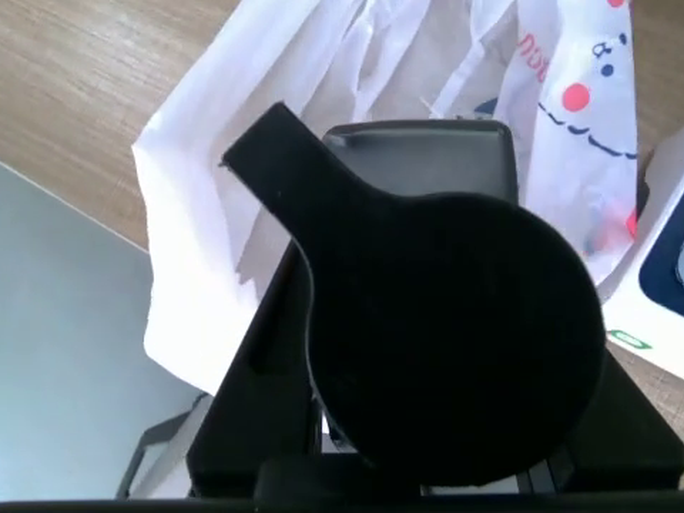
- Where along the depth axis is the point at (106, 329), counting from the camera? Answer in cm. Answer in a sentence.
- Its depth is about 106.2 centimetres.
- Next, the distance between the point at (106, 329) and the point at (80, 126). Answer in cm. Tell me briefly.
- Close to 87.0 centimetres.
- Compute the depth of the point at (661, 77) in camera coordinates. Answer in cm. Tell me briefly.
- Around 24.2 centimetres.
